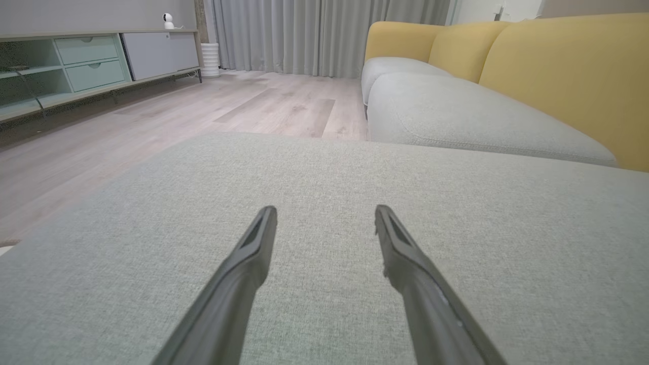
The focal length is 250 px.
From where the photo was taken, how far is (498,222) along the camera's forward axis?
9.21 inches

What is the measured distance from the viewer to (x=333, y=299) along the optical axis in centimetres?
17.0

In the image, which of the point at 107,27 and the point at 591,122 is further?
the point at 107,27

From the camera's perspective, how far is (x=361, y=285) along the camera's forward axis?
0.587 ft

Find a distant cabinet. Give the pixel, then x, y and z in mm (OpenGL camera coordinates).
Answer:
(75, 66), at (-1407, 719, -1324)

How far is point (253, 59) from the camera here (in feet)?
10.99

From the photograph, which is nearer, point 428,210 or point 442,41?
point 428,210

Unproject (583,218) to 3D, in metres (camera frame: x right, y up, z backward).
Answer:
(0.266, -0.027, -0.242)

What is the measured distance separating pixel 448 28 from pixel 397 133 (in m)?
1.99

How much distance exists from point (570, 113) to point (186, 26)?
129.61 inches

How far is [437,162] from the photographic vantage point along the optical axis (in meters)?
0.35

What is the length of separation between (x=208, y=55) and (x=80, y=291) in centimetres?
316.4

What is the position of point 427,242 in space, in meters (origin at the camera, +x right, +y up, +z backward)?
(0.089, -0.042, -0.213)

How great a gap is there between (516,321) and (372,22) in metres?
3.62

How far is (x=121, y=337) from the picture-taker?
0.15 meters

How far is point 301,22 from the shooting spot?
307.6cm

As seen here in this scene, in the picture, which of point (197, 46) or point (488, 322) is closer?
point (488, 322)

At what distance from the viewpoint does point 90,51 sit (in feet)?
4.54
